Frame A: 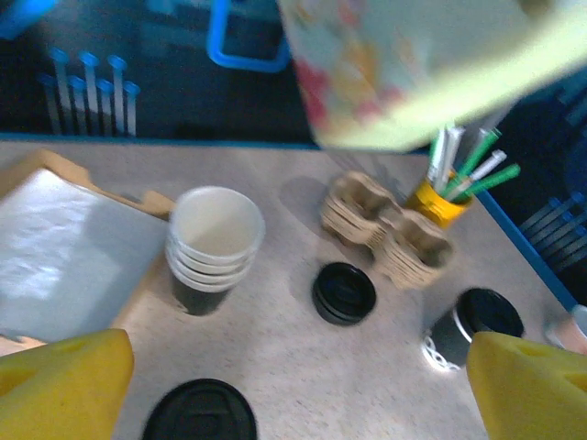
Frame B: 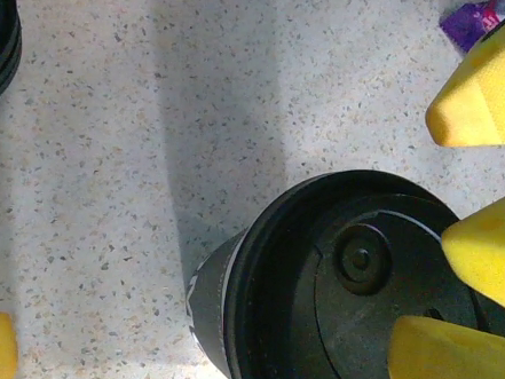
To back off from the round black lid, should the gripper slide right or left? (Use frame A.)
right
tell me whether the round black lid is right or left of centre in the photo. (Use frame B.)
right
